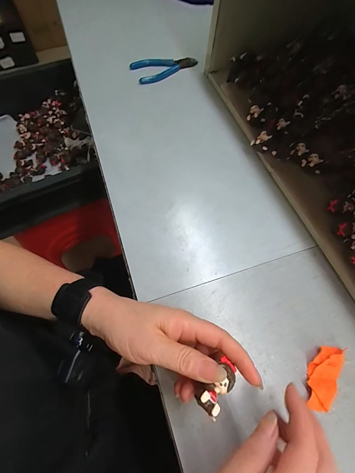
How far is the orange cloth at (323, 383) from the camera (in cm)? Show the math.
Edges: (330, 346), (314, 411)
Real size parallel to the image plane ~ 7.2 cm
Apparent size = sqrt((330 - 314)**2 + (411 - 346)**2) = 67 px
Focal length ~ 240 px
Depth = focal length * real size / apparent size = 240 * 7.2 / 67 = 25.8 cm
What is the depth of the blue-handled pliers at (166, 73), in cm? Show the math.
Edges: (130, 69), (198, 62)
Real size parallel to the image plane ~ 13.0 cm
Apparent size = sqrt((198 - 130)**2 + (69 - 62)**2) = 68 px
Depth = focal length * real size / apparent size = 240 * 13.0 / 68 = 45.9 cm
